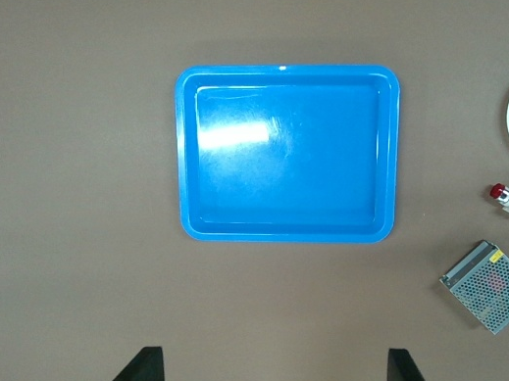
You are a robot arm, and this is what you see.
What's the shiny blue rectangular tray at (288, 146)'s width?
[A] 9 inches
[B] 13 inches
[B]
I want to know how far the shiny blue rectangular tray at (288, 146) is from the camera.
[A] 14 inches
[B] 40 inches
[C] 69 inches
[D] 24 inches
[D]
